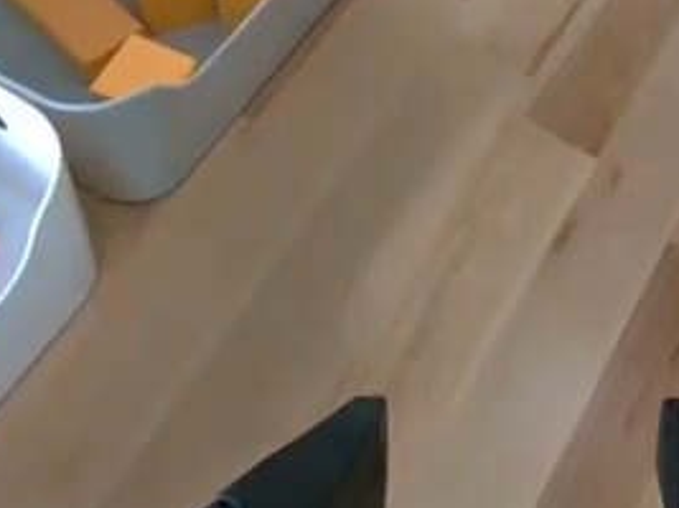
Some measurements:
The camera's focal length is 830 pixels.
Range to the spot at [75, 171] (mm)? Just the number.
331
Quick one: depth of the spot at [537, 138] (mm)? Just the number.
357
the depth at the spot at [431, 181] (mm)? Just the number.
348
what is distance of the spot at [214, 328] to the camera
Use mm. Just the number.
322
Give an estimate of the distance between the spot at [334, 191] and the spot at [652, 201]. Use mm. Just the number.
137
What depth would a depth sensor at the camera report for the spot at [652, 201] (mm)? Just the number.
345
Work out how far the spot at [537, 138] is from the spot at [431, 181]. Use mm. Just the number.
53
